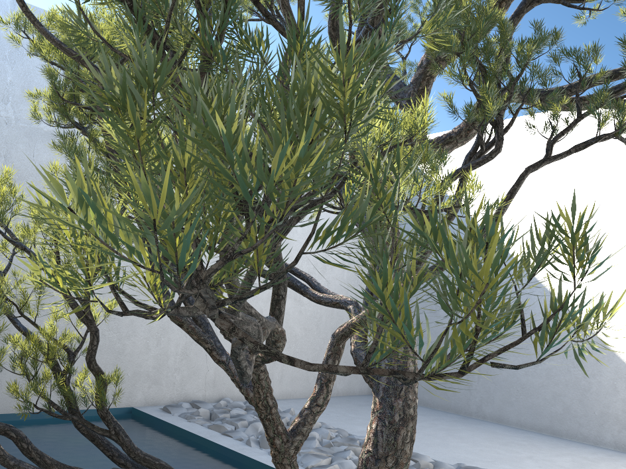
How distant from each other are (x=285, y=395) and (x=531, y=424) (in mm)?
2173

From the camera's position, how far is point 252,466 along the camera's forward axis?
3.23 m

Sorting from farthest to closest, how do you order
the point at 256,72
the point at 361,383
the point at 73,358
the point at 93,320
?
1. the point at 361,383
2. the point at 73,358
3. the point at 93,320
4. the point at 256,72

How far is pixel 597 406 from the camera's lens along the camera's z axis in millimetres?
4470

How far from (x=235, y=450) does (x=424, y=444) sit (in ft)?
4.52

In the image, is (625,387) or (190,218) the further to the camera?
(625,387)

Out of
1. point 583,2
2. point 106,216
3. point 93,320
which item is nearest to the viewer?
point 106,216

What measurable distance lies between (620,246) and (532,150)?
45.9 inches

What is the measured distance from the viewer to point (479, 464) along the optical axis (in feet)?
11.6

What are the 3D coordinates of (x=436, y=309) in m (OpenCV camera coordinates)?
(1.21, 0.73, 5.73)

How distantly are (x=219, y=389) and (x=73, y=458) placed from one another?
1882 millimetres

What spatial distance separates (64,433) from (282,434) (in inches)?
102

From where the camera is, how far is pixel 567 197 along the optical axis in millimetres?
4925

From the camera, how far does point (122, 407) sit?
4358mm

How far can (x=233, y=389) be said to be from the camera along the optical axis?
502cm

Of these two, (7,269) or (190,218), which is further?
(7,269)

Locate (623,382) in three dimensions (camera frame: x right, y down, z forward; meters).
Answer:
(2.35, 1.12, 4.36)

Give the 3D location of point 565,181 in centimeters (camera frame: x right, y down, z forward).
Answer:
(212, -45, 496)

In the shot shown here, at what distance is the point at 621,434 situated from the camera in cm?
431

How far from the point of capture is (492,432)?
4599 mm

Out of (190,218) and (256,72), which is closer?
(190,218)

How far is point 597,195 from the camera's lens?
4.74 m

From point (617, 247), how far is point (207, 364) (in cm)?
341
